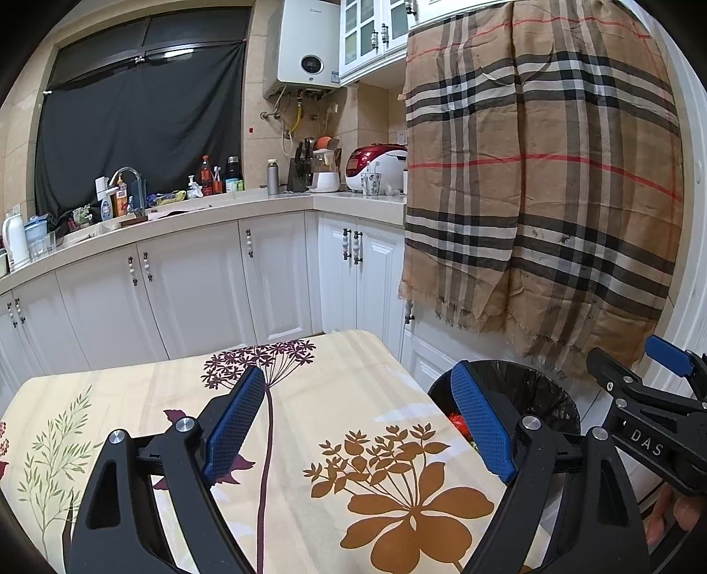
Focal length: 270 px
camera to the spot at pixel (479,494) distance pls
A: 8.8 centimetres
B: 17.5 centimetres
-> B: 17.5 centimetres
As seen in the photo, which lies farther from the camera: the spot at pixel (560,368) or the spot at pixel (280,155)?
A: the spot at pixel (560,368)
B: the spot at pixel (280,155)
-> B: the spot at pixel (280,155)
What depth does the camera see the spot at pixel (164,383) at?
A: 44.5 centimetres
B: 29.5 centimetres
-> B: 29.5 centimetres
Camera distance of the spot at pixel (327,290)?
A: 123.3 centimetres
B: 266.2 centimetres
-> A: 123.3 centimetres
